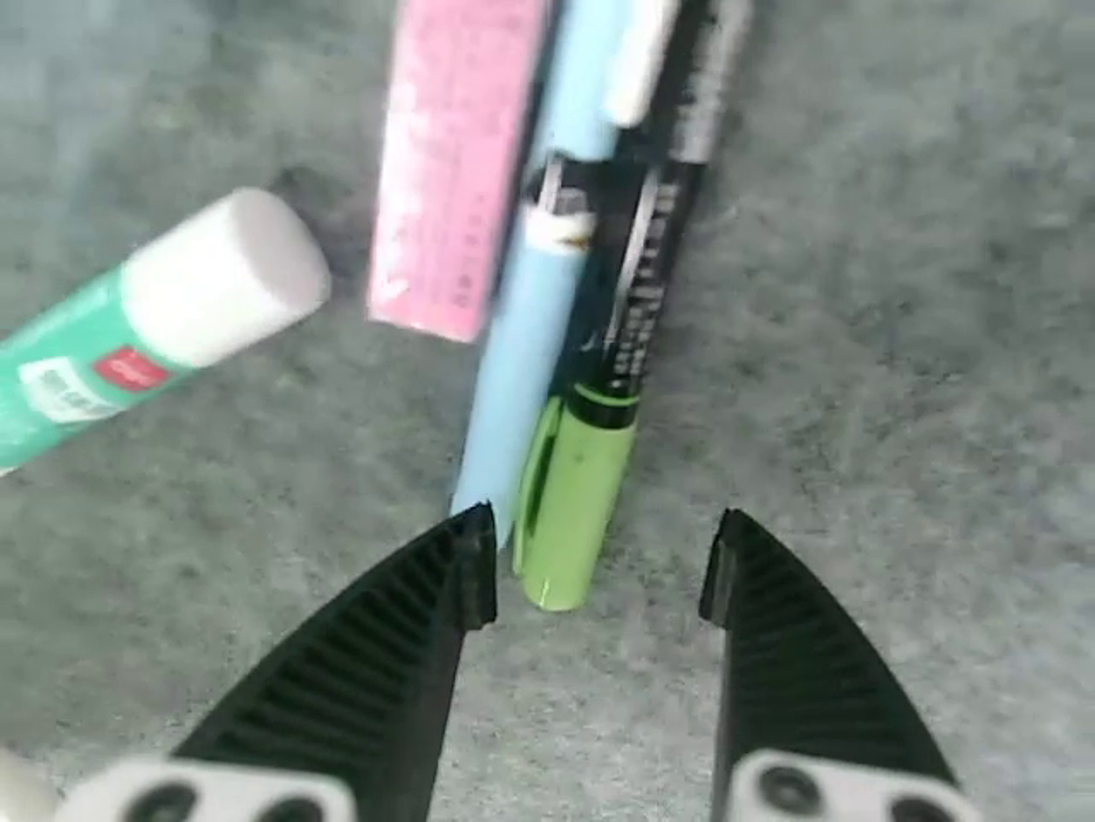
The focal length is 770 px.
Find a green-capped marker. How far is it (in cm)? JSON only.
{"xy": [591, 430], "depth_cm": 12.1}
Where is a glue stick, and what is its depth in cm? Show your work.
Location: (156, 327)
Edge pixels: (111, 269), (171, 385)
Apparent size = √((171 - 111)² + (385 - 269)²) = 131 px
Actual size ≈ 1.9 cm
Depth = focal length · actual size / apparent size = 770 · 1.9 / 131 = 11.2 cm
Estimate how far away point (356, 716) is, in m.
0.086
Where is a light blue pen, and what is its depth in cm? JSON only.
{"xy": [532, 327], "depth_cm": 11.4}
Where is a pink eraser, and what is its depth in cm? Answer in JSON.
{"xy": [449, 163], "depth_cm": 10.1}
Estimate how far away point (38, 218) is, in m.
0.129
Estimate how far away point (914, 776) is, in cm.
7.6
